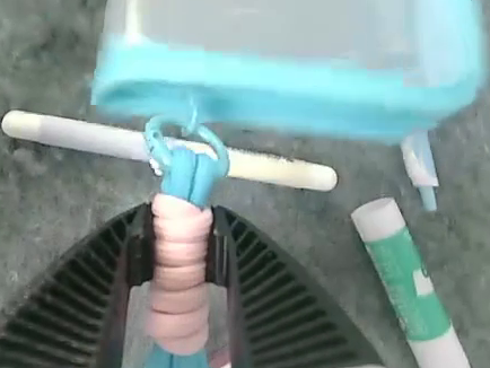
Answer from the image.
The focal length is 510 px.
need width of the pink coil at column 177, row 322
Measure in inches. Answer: Approximately 0.5 inches.
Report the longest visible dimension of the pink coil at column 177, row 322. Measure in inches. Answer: About 1.6 inches, I think.
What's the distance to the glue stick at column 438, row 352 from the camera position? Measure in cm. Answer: It's about 21.4 centimetres away.
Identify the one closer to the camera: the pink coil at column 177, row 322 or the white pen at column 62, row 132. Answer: The pink coil is in front.
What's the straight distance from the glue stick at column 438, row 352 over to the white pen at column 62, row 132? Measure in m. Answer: Estimated: 0.182 metres.
